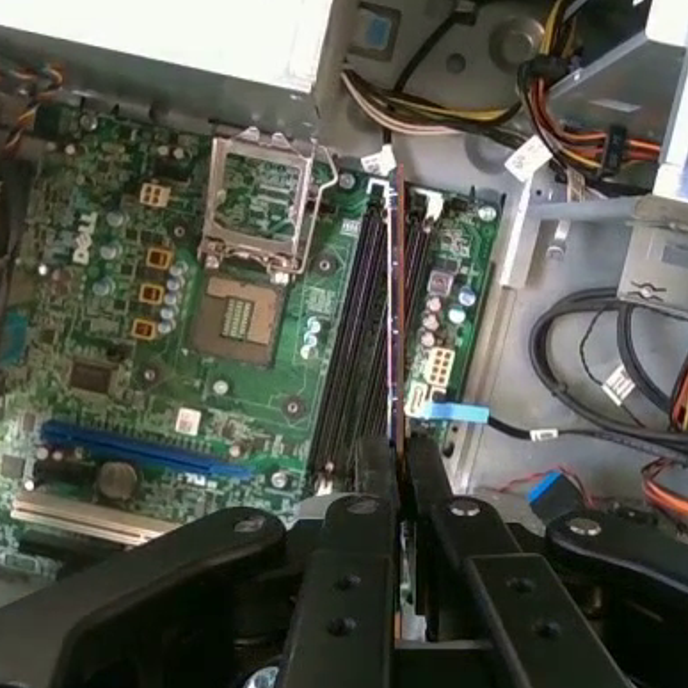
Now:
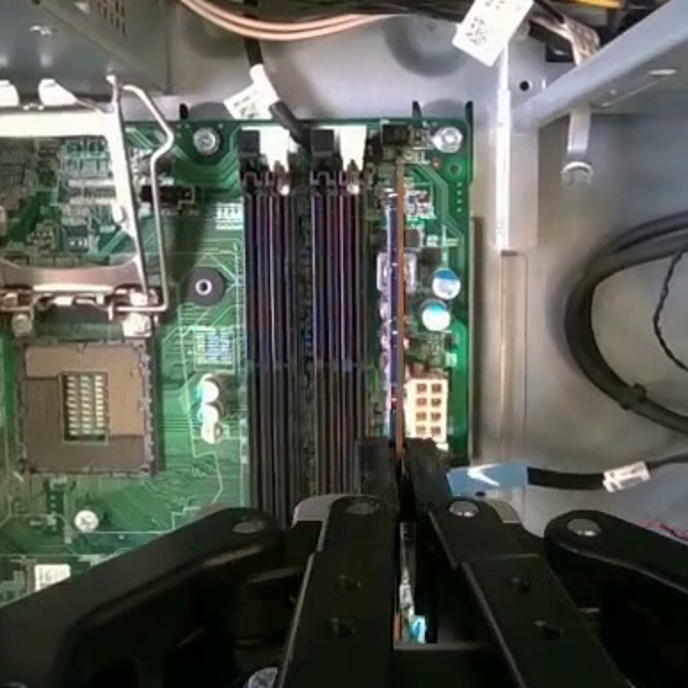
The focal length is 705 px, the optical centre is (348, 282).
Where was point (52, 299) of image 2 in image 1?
[236, 252]
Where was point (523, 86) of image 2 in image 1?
[538, 192]
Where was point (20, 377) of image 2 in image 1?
[202, 293]
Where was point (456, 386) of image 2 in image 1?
[458, 358]
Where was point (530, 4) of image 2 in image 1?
[551, 156]
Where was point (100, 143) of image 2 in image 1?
[286, 167]
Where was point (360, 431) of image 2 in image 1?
[395, 373]
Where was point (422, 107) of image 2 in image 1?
[476, 190]
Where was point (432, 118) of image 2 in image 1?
[481, 198]
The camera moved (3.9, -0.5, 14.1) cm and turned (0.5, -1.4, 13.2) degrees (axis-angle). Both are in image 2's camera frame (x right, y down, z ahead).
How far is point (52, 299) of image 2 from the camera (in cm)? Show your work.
Same point in image 1: (236, 252)
Lens distortion: small
With the camera's turn undone = (236, 252) rotated by (-0.5, 1.4, -13.2) degrees = (250, 282)
Disparity in x = 250 - 52 = 198 px
Pixels from centre = 250 - 348 = -98 px
Depth = (focal length * move right - pixels from centre * move ahead) / disparity = (705 * 3.9 - (-98) * 14.1) / 198 = (2749.5 - (-1381.8)) / 198 = 4131.3 / 198 = 20.9 cm
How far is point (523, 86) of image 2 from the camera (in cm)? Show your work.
Same point in image 1: (538, 192)
Lens distortion: small
With the camera's turn undone = (538, 192) rotated by (-0.5, 1.4, -13.2) degrees = (531, 154)
Disparity in y = 154 - 86 = 68 px
Pixels from centre = 154 - 282 = -128 px
Depth = (focal length * move down - pixels from centre * move ahead) / disparity = (705 * (-0.5) - (-128) * 14.1) / 68 = (-352.5 - (-1804.8)) / 68 = 1452.3 / 68 = 21.4 cm
